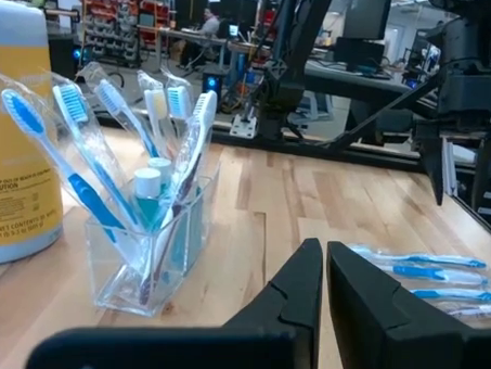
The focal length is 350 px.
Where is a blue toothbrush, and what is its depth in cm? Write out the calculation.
Pixel: (22, 112)
Edge pixels: (4, 90), (136, 254)
Size in the image = √((136 - 4)² + (254 - 90)²) = 211 px
Real size ≈ 14.5 cm
Depth = focal length · real size / size in the image = 350 · 14.5 / 211 = 24.1 cm
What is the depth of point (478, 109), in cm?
35.0
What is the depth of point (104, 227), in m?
0.28
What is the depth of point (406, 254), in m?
0.48
